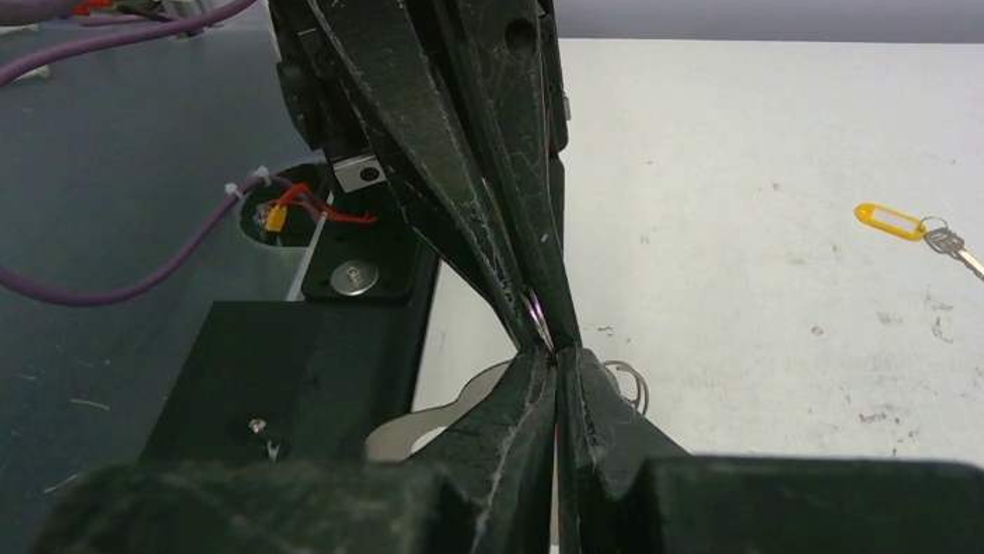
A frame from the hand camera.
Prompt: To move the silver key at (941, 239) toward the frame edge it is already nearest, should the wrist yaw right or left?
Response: left

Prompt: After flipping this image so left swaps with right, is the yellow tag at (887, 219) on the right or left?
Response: left

